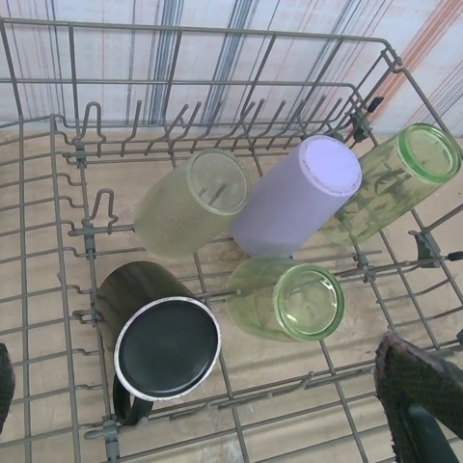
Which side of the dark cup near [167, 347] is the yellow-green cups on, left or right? right
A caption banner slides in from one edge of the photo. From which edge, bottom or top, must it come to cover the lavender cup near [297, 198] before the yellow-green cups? top
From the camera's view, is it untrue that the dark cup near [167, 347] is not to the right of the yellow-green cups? no
